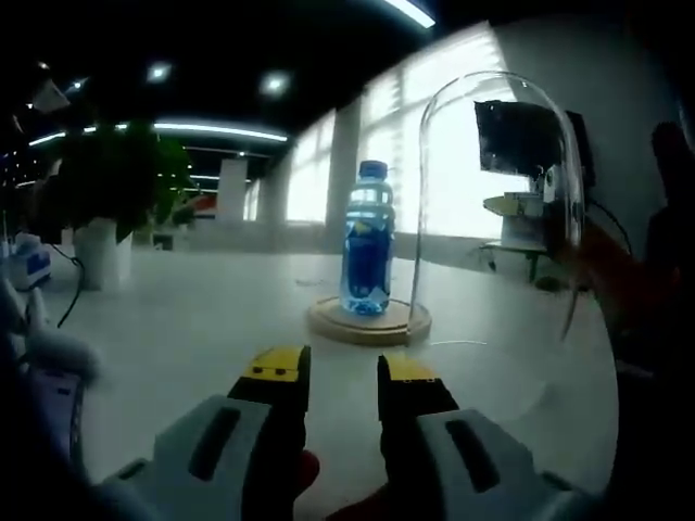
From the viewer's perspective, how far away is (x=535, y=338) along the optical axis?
0.24m

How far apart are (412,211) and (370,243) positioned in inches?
65.23

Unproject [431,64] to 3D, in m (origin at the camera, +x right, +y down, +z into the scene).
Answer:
(0.769, -1.815, 1.589)

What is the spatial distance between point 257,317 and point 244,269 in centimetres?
41.9

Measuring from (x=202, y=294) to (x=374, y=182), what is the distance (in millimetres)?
366

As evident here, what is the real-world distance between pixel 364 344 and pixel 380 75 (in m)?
3.08

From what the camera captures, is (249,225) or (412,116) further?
(412,116)

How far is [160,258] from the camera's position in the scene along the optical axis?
660 mm

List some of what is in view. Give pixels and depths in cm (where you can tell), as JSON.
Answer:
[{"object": "dark monitor", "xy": [521, 136]}, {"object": "potted green plant", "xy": [114, 191]}, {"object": "blue Mizone bottle", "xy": [367, 251], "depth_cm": 29.7}, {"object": "clear glass dome cover", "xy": [501, 206]}]

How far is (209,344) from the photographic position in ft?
0.66

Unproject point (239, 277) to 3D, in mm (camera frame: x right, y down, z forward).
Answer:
(-298, 69, 552)

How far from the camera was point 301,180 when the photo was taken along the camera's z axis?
4168 mm

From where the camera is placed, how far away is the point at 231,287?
44.7cm

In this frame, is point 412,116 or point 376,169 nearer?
point 376,169

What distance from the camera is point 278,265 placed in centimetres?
80.8

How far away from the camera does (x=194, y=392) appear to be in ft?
0.40

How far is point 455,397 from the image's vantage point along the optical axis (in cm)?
14.8

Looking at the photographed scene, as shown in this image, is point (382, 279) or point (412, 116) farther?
point (412, 116)
